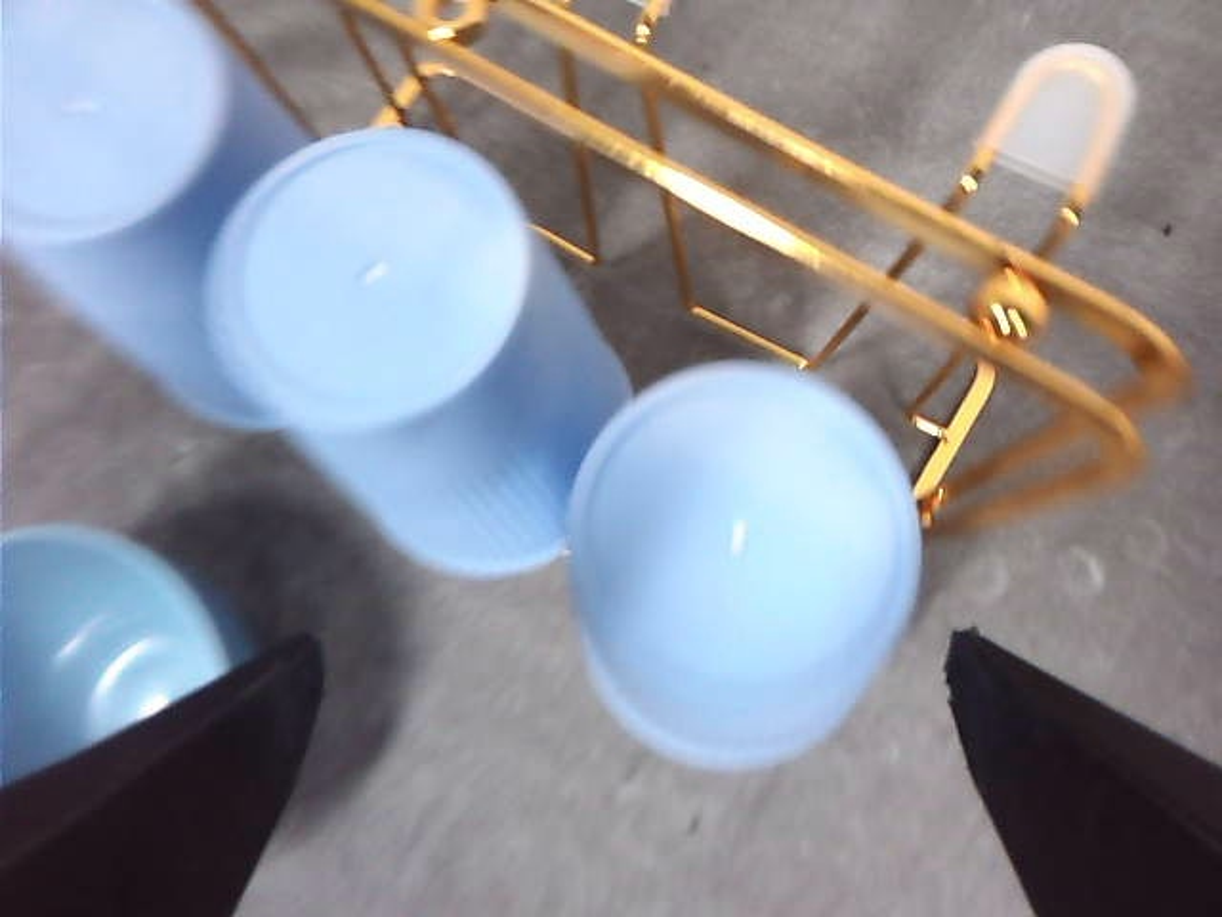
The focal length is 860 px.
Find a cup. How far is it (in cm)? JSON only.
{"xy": [745, 533], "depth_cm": 13.7}
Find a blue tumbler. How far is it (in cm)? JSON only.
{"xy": [392, 310], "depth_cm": 14.9}
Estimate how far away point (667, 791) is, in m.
0.269
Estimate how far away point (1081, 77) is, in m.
0.225
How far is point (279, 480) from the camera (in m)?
0.299
